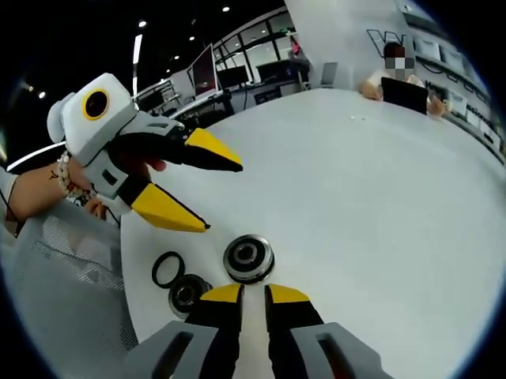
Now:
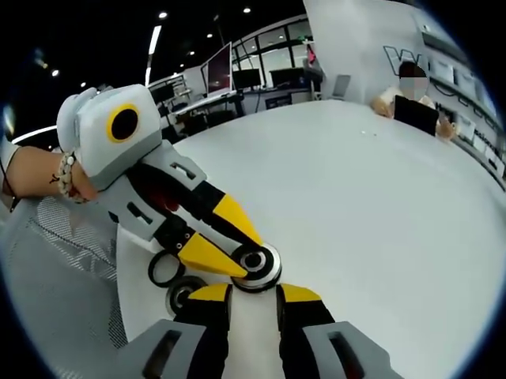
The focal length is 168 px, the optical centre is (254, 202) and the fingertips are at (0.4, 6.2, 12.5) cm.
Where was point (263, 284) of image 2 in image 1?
[255, 275]
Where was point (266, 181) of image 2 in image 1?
[257, 176]
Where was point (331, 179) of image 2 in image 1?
[320, 168]
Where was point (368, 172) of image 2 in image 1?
[357, 157]
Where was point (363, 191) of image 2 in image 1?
[353, 176]
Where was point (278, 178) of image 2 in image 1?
[269, 172]
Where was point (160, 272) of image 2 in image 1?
[163, 274]
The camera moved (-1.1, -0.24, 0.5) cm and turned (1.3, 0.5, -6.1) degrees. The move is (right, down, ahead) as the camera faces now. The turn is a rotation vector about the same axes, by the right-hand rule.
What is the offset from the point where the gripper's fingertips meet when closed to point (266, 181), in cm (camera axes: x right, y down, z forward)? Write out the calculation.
Same point in image 1: (257, 176)
Lens distortion: small
With the camera's turn undone = (257, 176) rotated by (-1.3, -0.5, 6.1) degrees = (258, 180)
Parallax in x = 258 − 266 = -8 px, too small to triangulate
Estimated depth ≈ 23.7 cm
Right of the camera = (x − centre x) × depth / focal length = (266 − 254) × 23.7 / 168 = 1.7 cm
Down from the camera = (y − centre y) × depth / focal length = (181 − 202) × 23.7 / 168 = -3.0 cm
Offset = (right, down, depth) − fingertips = (1.7, -3.0, 23.7) − (0.4, 6.2, 12.5) = (1.3, -9.2, 11.2) cm
Between the fingers? no
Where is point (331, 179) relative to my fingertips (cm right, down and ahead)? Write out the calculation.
Same point in image 1: (320, 168)
Lens distortion: small
With the camera's turn undone = (320, 168) rotated by (-1.3, -0.5, 6.1) degrees = (321, 179)
Parallax in x = 321 − 331 = -10 px
Pixels from centre = 321 − 254 = 67 px
Depth = (focal length × move right − pixels from centre × move ahead) / parallax = (168 × (-1.1) − 67 × 0.5) / (-10) = (-184.8 − 33.5) / (-10) = -218.3 / (-10) = 21.8 cm
Right of the camera ≈ 10.9 cm
Down from the camera ≈ -3.2 cm
Offset = (right, down, depth) − fingertips = (10.9, -3.2, 21.8) − (0.4, 6.2, 12.5) = (10.5, -9.4, 9.3) cm
Between the fingers? no
